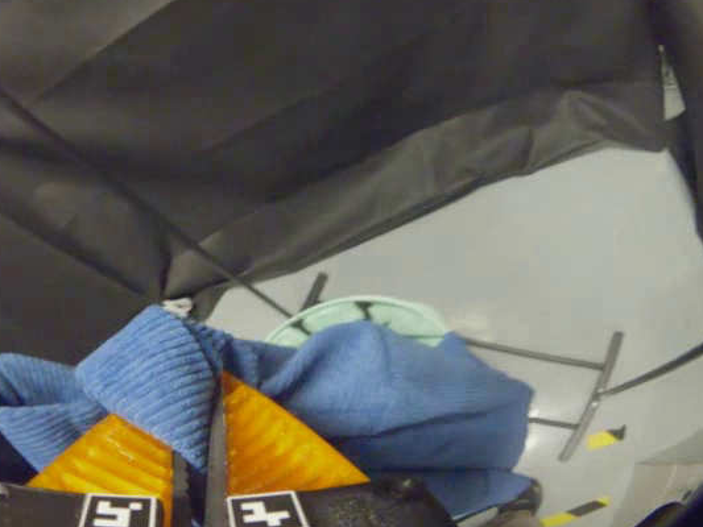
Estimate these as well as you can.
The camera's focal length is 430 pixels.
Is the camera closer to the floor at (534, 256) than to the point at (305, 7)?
nope
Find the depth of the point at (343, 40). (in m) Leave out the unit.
0.747
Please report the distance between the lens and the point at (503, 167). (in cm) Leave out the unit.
109.0
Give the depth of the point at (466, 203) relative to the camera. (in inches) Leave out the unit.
47.6
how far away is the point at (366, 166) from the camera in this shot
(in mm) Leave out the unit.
1194
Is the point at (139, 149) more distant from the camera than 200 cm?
nope
